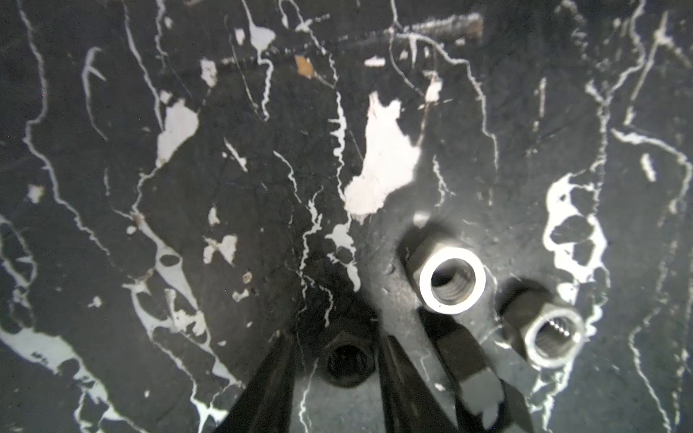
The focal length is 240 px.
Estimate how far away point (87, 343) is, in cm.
9.6
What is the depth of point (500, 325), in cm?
10.1
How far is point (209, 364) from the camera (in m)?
0.099
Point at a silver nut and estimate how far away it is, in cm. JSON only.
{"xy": [446, 271], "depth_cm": 9.5}
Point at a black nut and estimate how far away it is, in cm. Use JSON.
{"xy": [347, 358], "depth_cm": 9.4}
